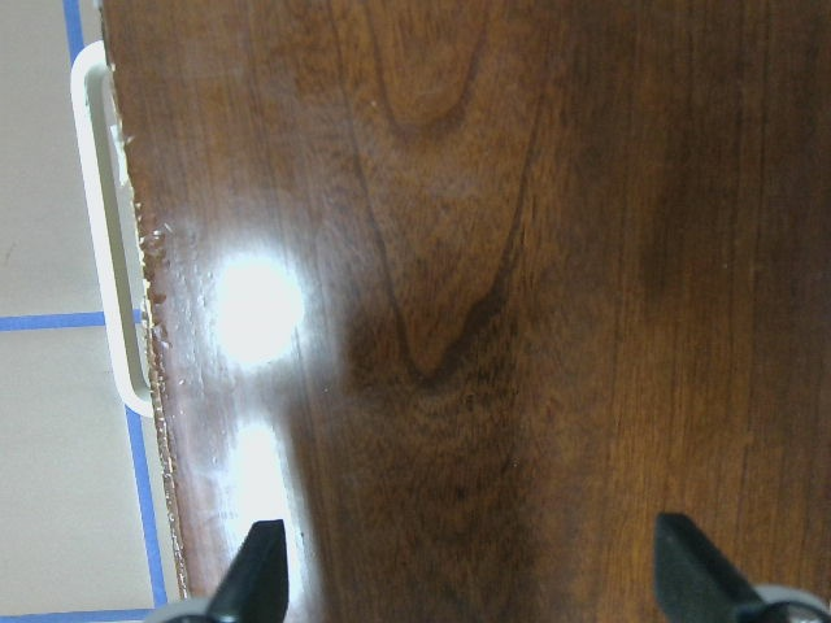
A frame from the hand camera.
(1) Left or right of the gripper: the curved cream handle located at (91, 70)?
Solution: Left
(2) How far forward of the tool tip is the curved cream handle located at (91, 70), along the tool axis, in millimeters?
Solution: Roughly 112 mm
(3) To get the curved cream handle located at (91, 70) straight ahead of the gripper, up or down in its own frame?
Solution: Up
